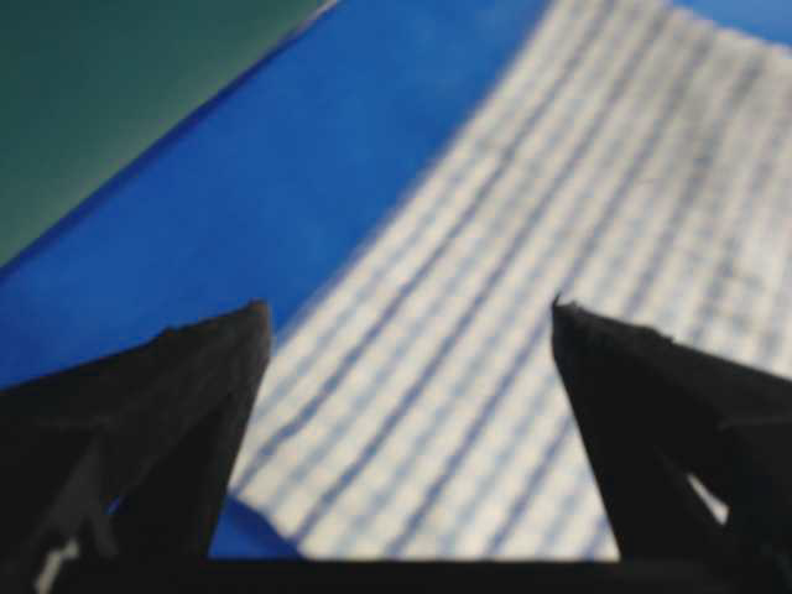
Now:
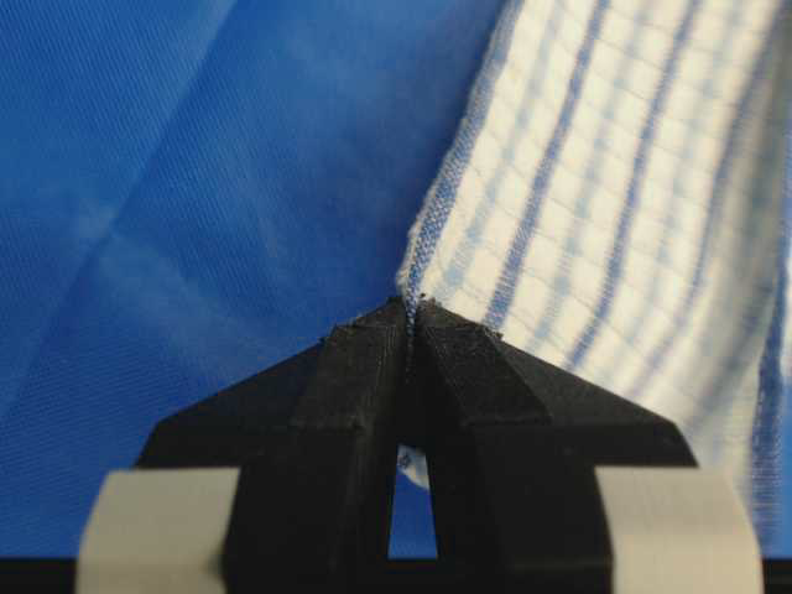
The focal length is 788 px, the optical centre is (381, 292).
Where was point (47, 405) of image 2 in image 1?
out of view
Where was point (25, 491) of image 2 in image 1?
out of view
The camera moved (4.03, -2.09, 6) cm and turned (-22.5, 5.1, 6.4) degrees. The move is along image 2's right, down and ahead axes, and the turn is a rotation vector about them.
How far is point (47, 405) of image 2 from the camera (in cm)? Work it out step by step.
Match in image 1: out of view, so can't triangulate
Depth by eye: about 21.4 cm
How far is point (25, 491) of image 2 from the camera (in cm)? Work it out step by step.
Match in image 1: out of view, so can't triangulate
Depth by eye: about 20.9 cm
